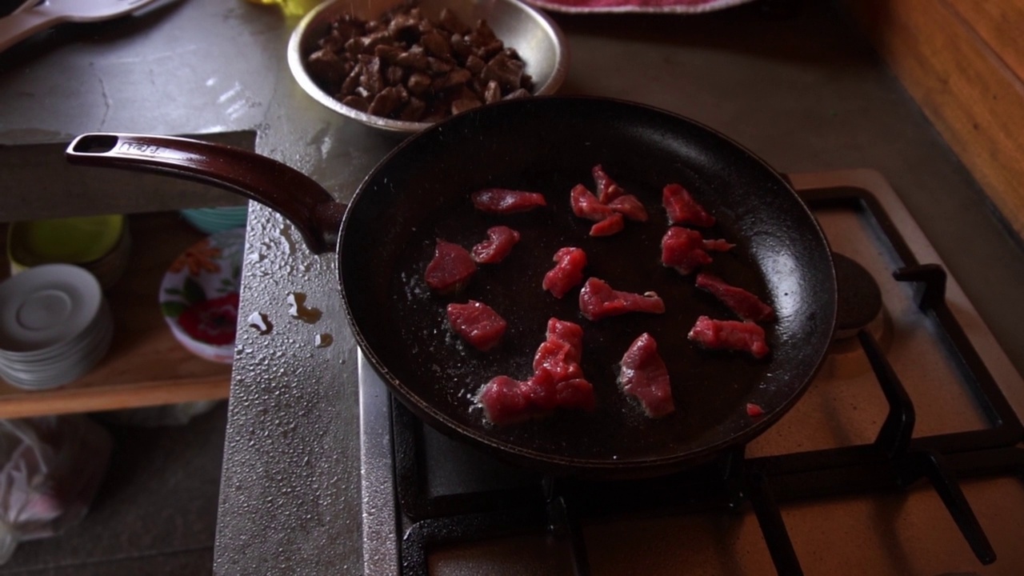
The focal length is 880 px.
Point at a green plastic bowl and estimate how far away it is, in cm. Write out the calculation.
Pixel: (62, 240)
Opposite edges: (7, 248), (122, 232)
Apparent size = √((122 - 7)² + (248 - 232)²) = 116 px
Physical size ≈ 11.6 cm
Depth = focal length × physical size / apparent size = 880 × 11.6 / 116 = 88.0 cm
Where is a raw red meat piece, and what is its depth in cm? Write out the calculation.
Pixel: (544, 380)
Opposite edges: (490, 420), (582, 350)
Apparent size = √((582 - 490)² + (420 - 350)²) = 116 px
Physical size ≈ 6.5 cm
Depth = focal length × physical size / apparent size = 880 × 6.5 / 116 = 49.3 cm
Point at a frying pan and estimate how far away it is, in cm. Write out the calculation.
Pixel: (515, 287)
Opposite edges: (73, 152), (829, 336)
Apparent size = √((829 - 73)² + (336 - 152)²) = 778 px
Physical size ≈ 49.5 cm
Depth = focal length × physical size / apparent size = 880 × 49.5 / 778 = 56.0 cm
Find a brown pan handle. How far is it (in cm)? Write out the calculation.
Pixel: (222, 175)
Opposite edges: (75, 138), (343, 212)
Apparent size = √((343 - 75)² + (212 - 138)²) = 278 px
Physical size ≈ 16.7 cm
Depth = focal length × physical size / apparent size = 880 × 16.7 / 278 = 52.9 cm
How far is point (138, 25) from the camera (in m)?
0.828
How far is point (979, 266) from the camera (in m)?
0.658
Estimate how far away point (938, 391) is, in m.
0.562
